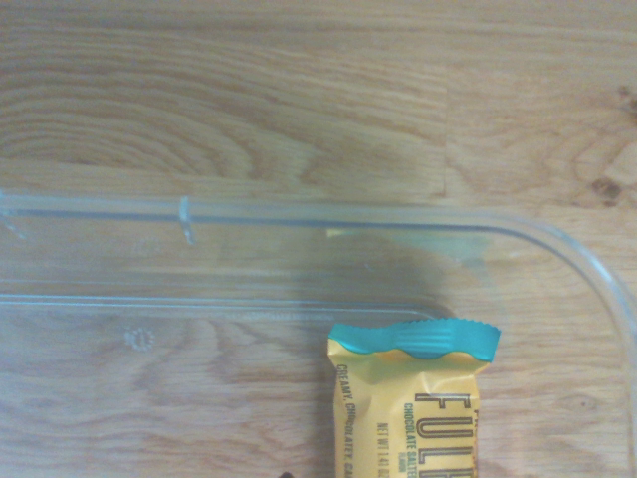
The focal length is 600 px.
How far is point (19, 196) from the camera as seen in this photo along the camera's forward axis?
0.204 metres

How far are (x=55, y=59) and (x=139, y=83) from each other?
0.030 metres

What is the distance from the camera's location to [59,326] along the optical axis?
198 millimetres

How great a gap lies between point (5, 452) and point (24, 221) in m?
0.074

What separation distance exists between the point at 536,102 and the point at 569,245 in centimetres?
5.6

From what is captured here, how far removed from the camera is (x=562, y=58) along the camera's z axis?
0.238 metres

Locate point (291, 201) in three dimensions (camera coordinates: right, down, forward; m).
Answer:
(-0.010, -0.011, 0.216)

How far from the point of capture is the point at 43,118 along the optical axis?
209 mm

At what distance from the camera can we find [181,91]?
217 millimetres

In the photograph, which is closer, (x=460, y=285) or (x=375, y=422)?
(x=375, y=422)

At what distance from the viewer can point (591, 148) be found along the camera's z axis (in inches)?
9.21

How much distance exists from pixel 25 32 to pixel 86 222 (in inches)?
2.79

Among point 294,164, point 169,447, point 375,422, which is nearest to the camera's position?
point 375,422

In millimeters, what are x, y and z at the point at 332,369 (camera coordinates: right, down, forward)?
(4, 46, 206)

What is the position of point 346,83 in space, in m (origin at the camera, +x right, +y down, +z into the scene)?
(0.010, -0.056, 0.225)

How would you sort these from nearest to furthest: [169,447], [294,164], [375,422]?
[375,422]
[169,447]
[294,164]

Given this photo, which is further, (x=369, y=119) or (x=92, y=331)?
(x=369, y=119)

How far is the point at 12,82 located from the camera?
21.0 centimetres

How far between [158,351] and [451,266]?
0.350 feet

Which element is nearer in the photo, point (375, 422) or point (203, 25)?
point (375, 422)

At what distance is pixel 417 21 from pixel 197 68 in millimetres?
85

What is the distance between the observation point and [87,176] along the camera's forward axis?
0.208 metres

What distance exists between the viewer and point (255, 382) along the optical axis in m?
0.202
